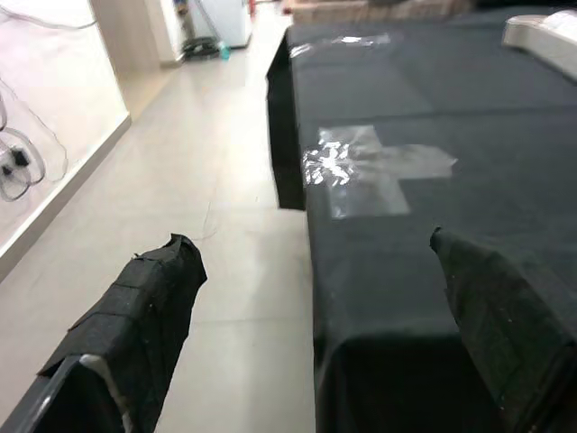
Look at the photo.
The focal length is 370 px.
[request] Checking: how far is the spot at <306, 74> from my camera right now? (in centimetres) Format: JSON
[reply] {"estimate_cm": 55.2}
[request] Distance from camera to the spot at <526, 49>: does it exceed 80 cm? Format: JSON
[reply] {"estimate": false}
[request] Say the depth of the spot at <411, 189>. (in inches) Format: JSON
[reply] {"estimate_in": 11.7}
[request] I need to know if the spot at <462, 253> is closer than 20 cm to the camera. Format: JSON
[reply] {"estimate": true}
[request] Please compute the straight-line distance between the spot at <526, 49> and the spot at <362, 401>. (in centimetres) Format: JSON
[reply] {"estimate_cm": 64.3}
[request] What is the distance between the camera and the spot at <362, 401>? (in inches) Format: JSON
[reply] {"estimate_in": 7.9}
